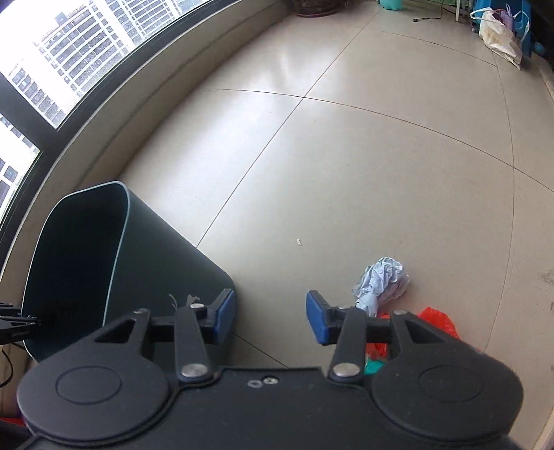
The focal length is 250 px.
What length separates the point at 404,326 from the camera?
3.06 inches

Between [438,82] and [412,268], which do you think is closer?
[412,268]

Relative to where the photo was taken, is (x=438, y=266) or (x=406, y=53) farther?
(x=406, y=53)

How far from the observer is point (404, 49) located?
0.663 meters

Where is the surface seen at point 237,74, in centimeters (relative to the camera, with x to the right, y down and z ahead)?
(-13.4, -61.1, 80.5)

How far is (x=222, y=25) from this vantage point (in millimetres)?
769

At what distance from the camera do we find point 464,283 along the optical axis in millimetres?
352

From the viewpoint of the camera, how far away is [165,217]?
58.7 centimetres

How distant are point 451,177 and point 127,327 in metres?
0.578

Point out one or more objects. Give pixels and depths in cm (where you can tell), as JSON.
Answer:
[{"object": "bin", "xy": [80, 262], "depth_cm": 33.9}, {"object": "teal scrap", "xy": [372, 367]}, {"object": "crumpled grey bag", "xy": [381, 280], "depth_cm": 37.1}, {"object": "red plastic bag", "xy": [438, 320]}, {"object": "plant pot", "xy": [316, 6]}, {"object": "window", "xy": [86, 55]}]

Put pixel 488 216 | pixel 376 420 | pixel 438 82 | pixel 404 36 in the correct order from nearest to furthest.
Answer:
pixel 376 420, pixel 488 216, pixel 438 82, pixel 404 36

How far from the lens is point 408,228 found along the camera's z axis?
1.382 feet

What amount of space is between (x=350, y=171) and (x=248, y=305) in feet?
1.090

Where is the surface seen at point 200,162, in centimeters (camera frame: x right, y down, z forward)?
(-18.9, -20.0, 63.2)

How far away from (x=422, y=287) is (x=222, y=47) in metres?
1.092

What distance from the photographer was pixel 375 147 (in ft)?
1.674

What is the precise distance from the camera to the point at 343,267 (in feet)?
1.401

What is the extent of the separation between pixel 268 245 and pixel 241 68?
74.8 centimetres
